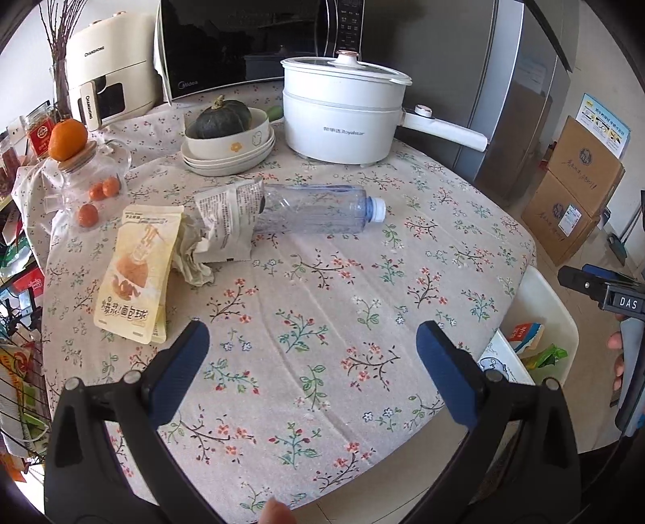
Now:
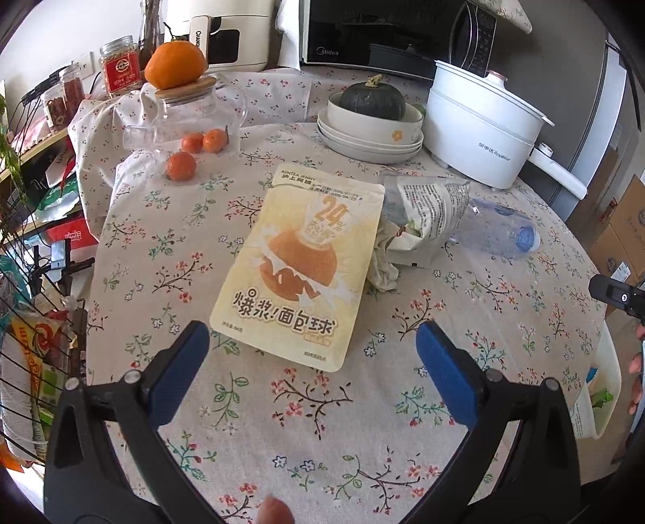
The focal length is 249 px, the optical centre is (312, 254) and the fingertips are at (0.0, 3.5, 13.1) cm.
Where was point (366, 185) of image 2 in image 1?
[173, 208]
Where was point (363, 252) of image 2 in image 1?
[163, 261]
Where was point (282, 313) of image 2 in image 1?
[122, 309]
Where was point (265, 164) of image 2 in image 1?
[143, 199]
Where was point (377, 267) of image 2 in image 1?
[188, 268]
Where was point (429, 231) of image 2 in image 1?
[215, 233]
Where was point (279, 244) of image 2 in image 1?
[121, 265]
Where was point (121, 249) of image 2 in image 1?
[55, 286]
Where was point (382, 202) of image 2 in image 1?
[180, 219]
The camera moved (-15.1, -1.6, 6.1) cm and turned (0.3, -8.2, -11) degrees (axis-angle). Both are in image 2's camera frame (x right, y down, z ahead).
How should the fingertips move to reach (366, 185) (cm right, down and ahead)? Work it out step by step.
Match in image 1: (173, 208)
Lens distortion: too large to triangulate
Estimated depth ≈ 19.9 cm
Right of the camera ≈ 4.5 cm
Down from the camera ≈ -5.8 cm
Offset = (right, down, depth) - fingertips = (4.5, -5.8, 19.9) - (0.0, 3.5, 13.1) = (4.5, -9.3, 6.8) cm
Between the fingers? no
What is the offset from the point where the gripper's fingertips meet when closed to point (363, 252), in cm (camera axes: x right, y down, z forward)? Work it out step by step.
Match in image 1: (163, 261)
Lens distortion: too large to triangulate
Estimated depth ≈ 17.3 cm
Right of the camera ≈ 3.7 cm
Down from the camera ≈ -0.1 cm
Offset = (right, down, depth) - fingertips = (3.7, -0.1, 17.3) - (0.0, 3.5, 13.1) = (3.7, -3.6, 4.2) cm
Between the fingers? no
